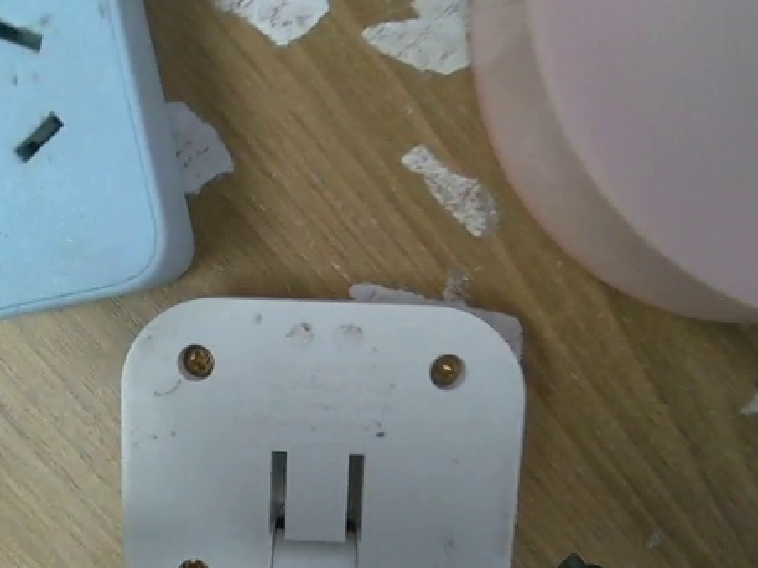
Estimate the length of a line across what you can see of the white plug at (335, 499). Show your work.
Physical size ≈ 6.4 cm
Edges: (125, 495), (516, 504)
Size in pixels = sqrt((516 - 125)^2 + (504 - 495)^2) = 391 px
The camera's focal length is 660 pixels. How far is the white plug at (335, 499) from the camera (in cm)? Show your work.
Depth = focal length * physical size / size in pixels = 660 * 6.4 / 391 = 10.8 cm
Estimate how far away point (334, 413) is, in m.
0.105
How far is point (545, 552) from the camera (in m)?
0.124
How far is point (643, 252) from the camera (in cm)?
9.3
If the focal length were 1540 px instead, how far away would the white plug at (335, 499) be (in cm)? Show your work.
Depth = focal length * physical size / size in pixels = 1540 * 6.4 / 391 = 25.2 cm
